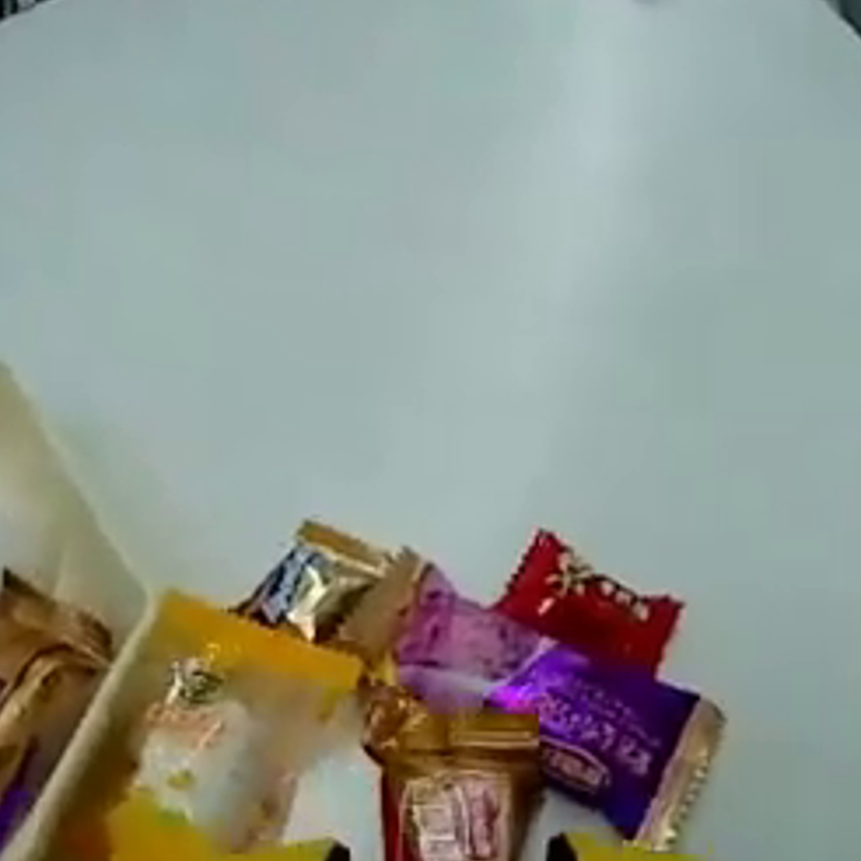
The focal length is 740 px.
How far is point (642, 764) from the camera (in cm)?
15.0
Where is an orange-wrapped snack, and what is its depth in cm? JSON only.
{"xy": [463, 778], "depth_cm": 14.1}
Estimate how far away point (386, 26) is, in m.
0.540
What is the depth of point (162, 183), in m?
0.335
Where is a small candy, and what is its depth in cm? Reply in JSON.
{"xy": [572, 603], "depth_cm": 17.7}
